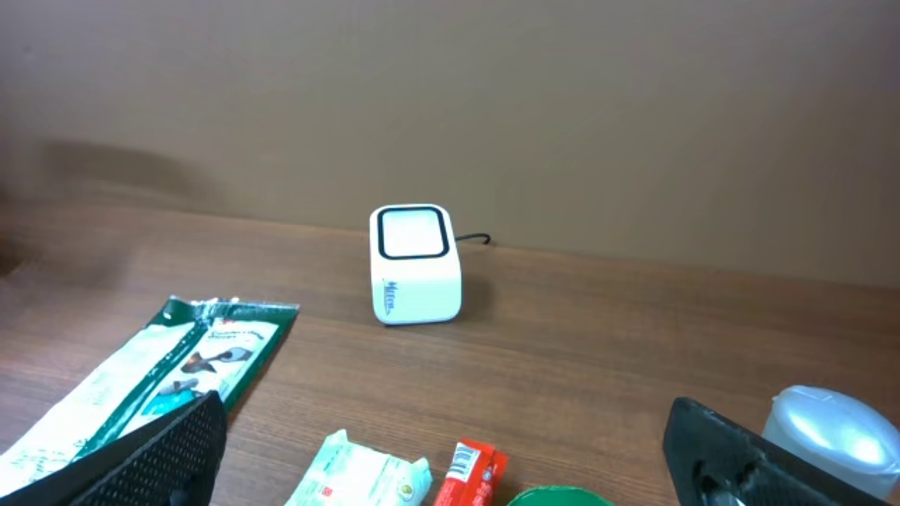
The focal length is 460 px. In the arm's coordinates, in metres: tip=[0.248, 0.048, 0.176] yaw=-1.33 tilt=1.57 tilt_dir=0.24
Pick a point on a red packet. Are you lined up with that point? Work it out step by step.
Red packet: at (471, 475)
Spot straight below the gripper: below the picture
Gap right in the picture: about 0.018 m
Gap up in the picture: about 0.114 m
Picture right, in the arm's axes = (cos(yaw), sin(yaw)) = (cos(-1.33), sin(-1.33)) = (0.238, -0.971)
Picture up, in the arm's axes = (-sin(yaw), cos(yaw)) = (0.971, 0.238)
Move = gap right * picture right + gap up * picture up = 0.018 * (0.238, -0.971) + 0.114 * (0.971, 0.238) = (0.115, 0.010) m
New position = tip + move = (0.248, 0.048) + (0.115, 0.010) = (0.363, 0.058) m
Length of the move = sqrt(0.115^2 + 0.010^2) = 0.115 m
Lined up (within 0.02 m)? 0.115 >= 0.02, so no
